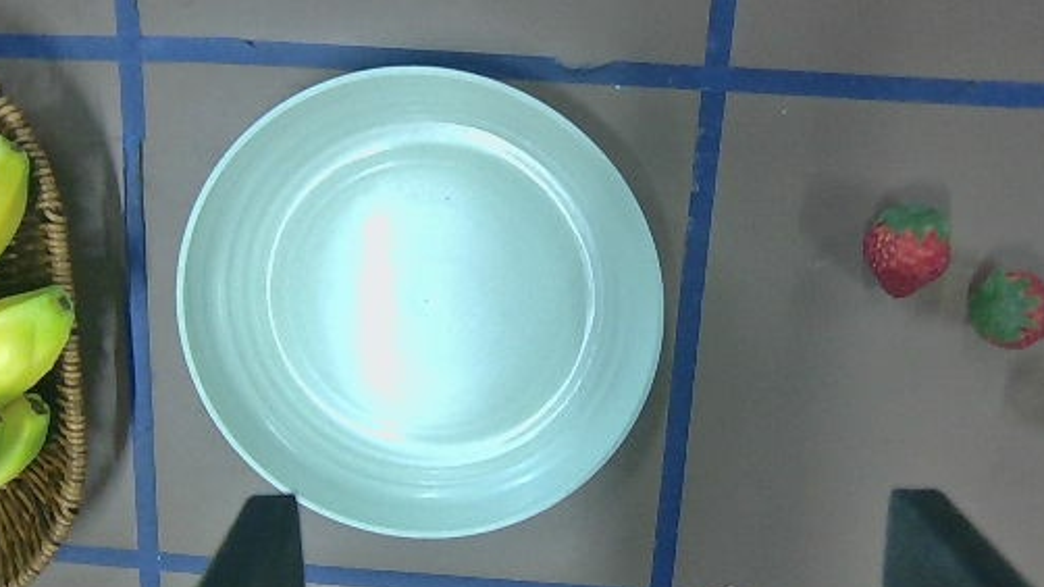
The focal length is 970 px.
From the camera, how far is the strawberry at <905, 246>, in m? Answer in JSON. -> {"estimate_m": 0.374}
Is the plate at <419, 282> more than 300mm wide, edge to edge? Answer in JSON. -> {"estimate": false}
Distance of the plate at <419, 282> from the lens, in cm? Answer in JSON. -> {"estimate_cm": 40.9}
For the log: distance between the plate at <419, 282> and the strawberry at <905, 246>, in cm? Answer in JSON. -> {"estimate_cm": 19.4}
